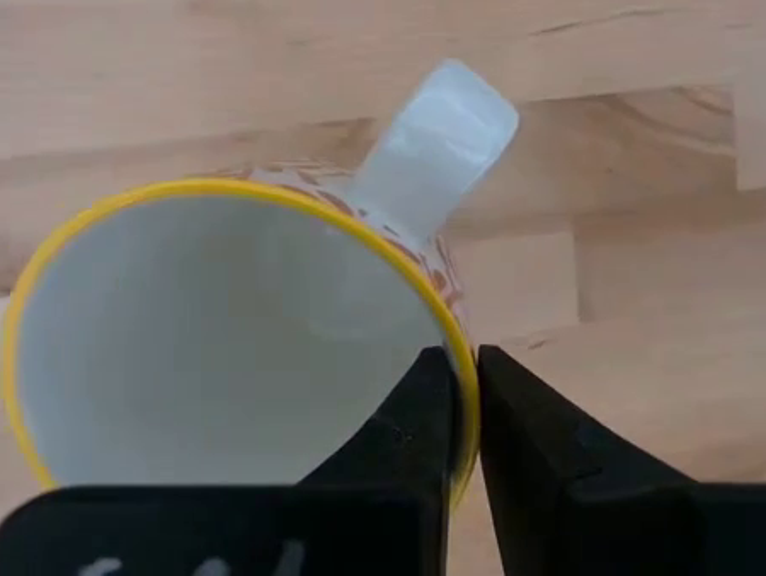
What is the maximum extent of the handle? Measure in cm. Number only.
2.9
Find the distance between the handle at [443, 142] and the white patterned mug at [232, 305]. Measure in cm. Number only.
6.1
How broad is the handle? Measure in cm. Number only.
1.7
